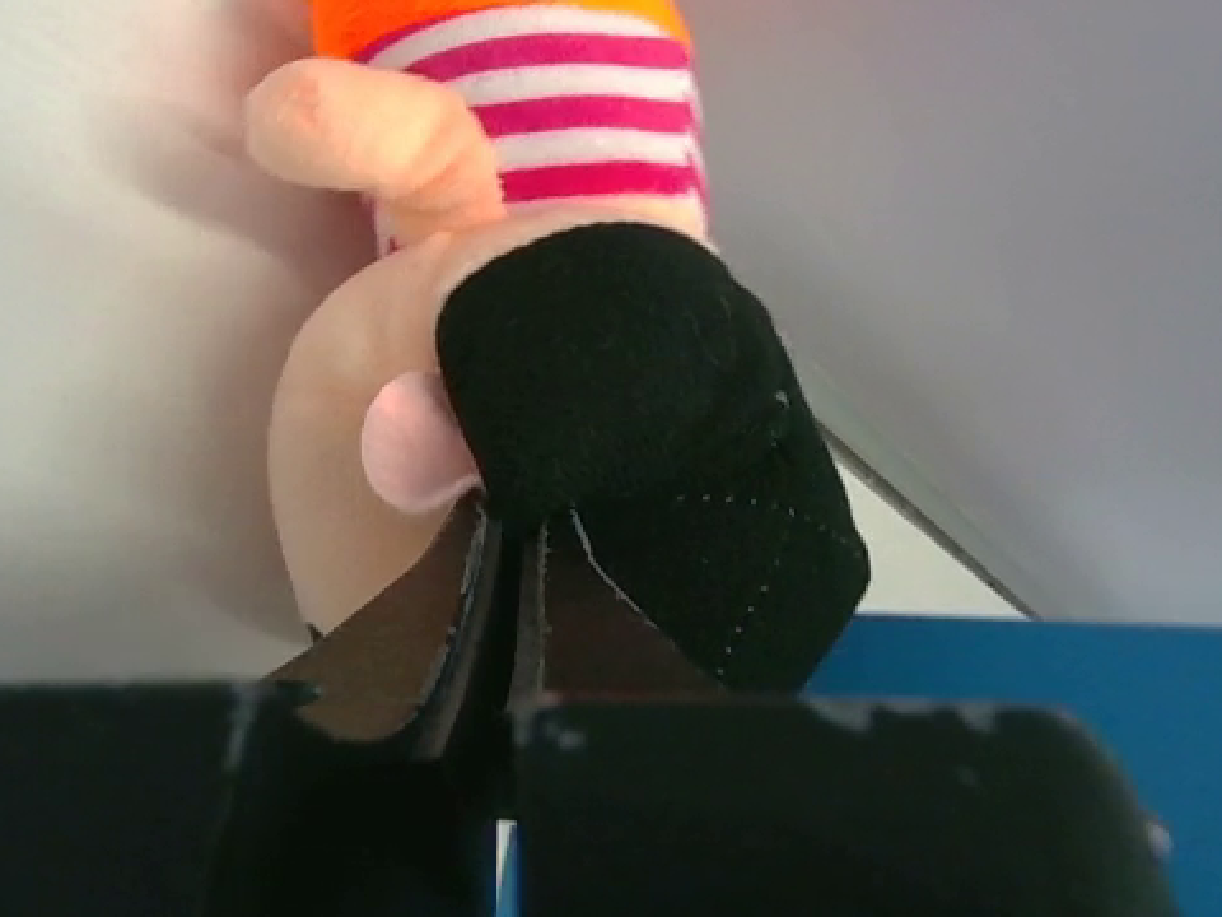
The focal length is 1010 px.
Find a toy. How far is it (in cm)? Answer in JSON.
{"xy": [548, 345], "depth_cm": 14.3}
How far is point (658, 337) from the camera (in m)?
0.148
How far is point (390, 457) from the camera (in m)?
0.143
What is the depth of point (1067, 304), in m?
0.353
